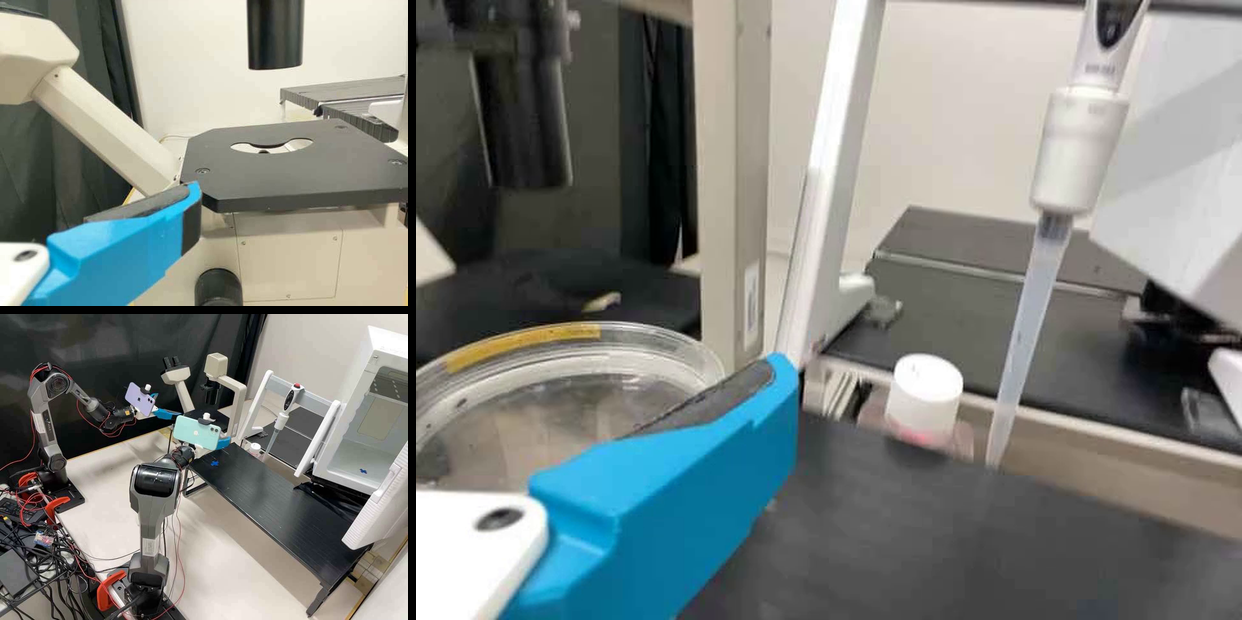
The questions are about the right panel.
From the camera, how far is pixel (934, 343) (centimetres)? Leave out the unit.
43.6
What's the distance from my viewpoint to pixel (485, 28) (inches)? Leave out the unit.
11.1
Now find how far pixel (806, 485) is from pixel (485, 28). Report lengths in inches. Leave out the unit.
10.6
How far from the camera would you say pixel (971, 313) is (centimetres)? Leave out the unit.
50.3
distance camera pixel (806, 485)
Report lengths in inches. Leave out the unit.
10.7
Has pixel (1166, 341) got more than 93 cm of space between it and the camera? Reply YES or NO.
NO.
